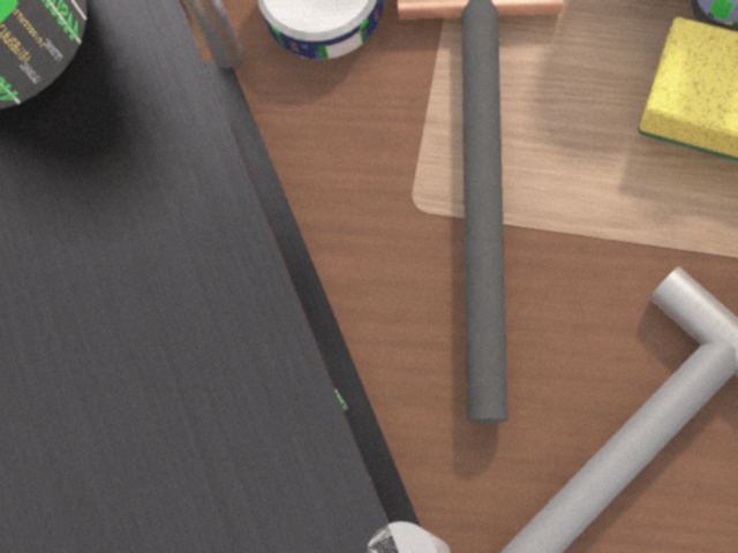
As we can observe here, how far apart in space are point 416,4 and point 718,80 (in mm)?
203

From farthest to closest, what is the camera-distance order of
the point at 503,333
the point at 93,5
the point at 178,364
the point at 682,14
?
1. the point at 682,14
2. the point at 503,333
3. the point at 93,5
4. the point at 178,364

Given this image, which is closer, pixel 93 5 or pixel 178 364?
pixel 178 364

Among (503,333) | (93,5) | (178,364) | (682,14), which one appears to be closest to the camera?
(178,364)

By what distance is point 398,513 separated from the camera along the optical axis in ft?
2.03

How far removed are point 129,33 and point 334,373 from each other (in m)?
0.32

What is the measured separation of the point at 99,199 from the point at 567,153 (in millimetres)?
398

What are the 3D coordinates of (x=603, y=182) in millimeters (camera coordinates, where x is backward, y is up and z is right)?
(-667, 62, 154)

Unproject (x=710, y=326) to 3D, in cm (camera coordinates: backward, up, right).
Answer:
(-61.2, -3.0, 20.5)

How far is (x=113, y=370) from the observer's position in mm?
333

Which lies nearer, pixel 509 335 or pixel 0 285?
pixel 0 285

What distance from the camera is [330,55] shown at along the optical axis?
70.1 centimetres

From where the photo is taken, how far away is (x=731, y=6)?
25.66 inches

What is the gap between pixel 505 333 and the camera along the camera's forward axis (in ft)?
2.08

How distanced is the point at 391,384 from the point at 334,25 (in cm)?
24.0

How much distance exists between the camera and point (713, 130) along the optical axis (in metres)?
0.63

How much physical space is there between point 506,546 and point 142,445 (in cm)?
33.0

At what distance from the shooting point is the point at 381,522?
12.33 inches

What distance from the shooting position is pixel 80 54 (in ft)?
1.20

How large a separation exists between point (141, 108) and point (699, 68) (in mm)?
410

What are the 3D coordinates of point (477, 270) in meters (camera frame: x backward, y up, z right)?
(-0.634, 0.004, 0.068)

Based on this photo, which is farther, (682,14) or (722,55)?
(682,14)

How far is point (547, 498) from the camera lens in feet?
2.03
